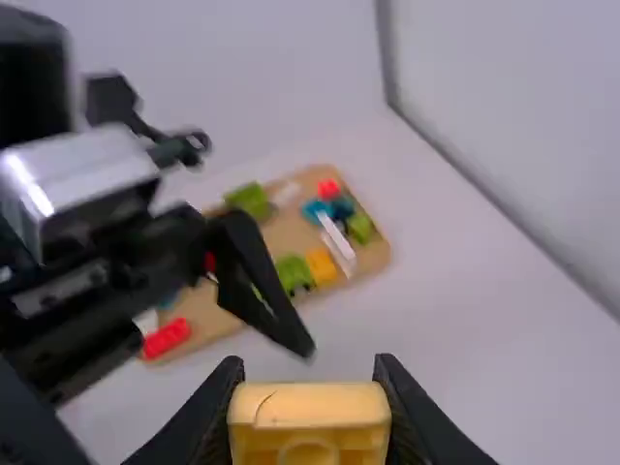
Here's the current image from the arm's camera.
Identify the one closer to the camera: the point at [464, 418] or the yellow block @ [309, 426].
The yellow block @ [309, 426].
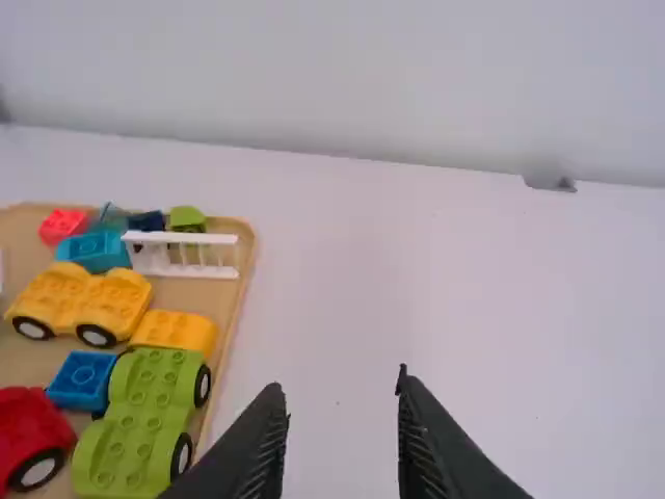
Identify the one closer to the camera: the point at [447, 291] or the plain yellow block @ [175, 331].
The plain yellow block @ [175, 331].
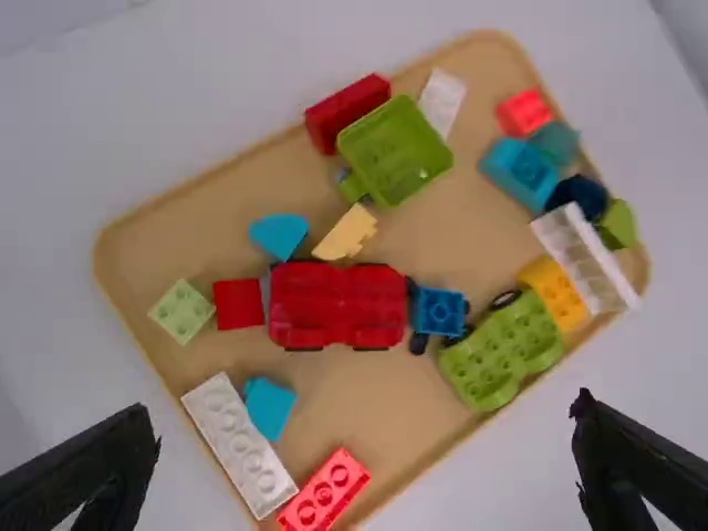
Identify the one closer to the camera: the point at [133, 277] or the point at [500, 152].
The point at [133, 277].
